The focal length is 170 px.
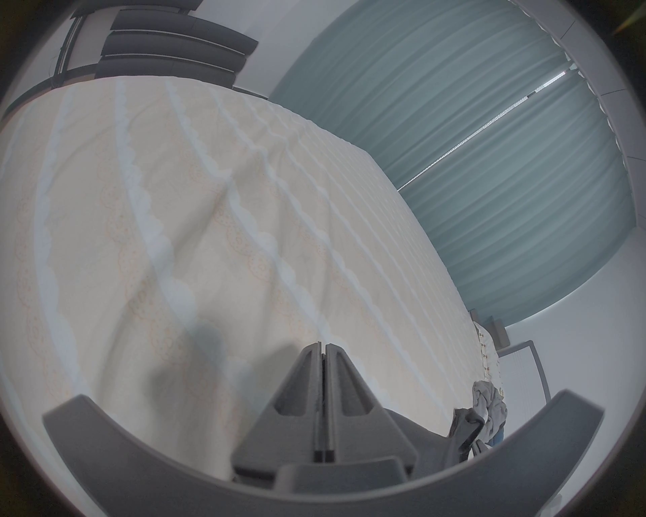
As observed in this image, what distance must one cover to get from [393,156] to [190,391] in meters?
1.538

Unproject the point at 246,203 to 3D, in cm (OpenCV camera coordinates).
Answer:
(-7.0, -5.1, 14.9)

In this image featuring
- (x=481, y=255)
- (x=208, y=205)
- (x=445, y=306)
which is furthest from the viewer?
(x=481, y=255)

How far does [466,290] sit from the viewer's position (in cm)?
127.3

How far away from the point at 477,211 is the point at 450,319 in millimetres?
1070

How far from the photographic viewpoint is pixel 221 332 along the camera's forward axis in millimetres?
91

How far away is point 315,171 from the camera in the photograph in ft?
0.942

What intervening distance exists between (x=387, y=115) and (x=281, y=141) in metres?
1.348

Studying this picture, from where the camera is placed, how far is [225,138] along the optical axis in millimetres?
173

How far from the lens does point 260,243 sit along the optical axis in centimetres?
14.0

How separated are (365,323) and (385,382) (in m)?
0.072

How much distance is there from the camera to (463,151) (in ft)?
3.004

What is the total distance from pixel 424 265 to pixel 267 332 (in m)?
0.554

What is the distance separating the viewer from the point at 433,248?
926mm

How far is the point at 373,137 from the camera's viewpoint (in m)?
1.186

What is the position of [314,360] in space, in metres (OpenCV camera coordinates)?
(-0.004, 0.050, 0.078)

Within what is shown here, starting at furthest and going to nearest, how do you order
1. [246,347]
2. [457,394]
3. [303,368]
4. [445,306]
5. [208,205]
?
[445,306], [457,394], [208,205], [246,347], [303,368]

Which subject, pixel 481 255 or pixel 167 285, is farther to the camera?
pixel 481 255

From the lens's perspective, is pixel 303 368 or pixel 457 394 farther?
pixel 457 394

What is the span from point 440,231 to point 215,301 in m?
1.522

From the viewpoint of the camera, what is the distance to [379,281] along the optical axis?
0.823 feet

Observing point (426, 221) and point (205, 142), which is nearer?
point (205, 142)

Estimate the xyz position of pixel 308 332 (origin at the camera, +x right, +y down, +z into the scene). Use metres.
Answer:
(-0.011, 0.058, 0.132)
